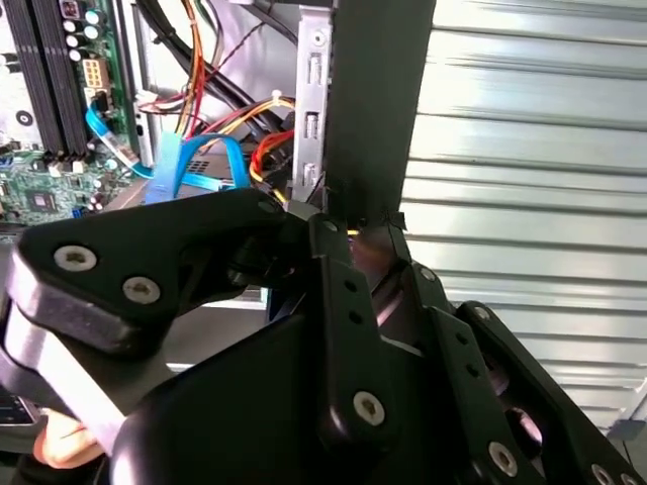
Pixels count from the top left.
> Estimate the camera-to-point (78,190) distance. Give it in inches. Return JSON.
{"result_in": 13.4}
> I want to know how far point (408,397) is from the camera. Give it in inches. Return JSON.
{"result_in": 3.2}
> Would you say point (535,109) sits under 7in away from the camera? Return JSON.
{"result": false}
